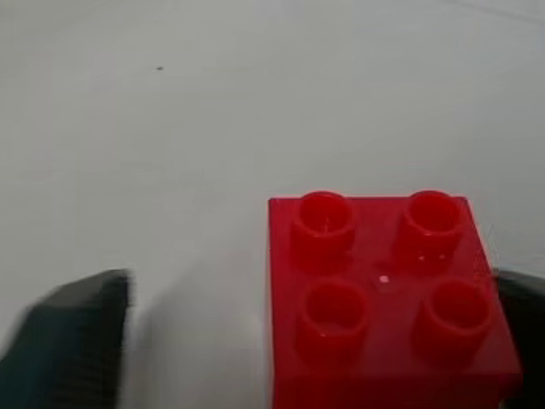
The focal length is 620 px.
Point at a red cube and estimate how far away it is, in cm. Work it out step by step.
Location: (392, 324)
Edges: (273, 337), (510, 335)
Span in the image = sqrt((510 - 273)**2 + (337 - 335)**2) = 237 px
True span ~ 3.0 cm
Depth = focal length * true span / span in the image = 620 * 3.0 / 237 = 7.8 cm
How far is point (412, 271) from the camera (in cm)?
8.3
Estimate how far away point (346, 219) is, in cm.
8.7
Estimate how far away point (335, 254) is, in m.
0.085
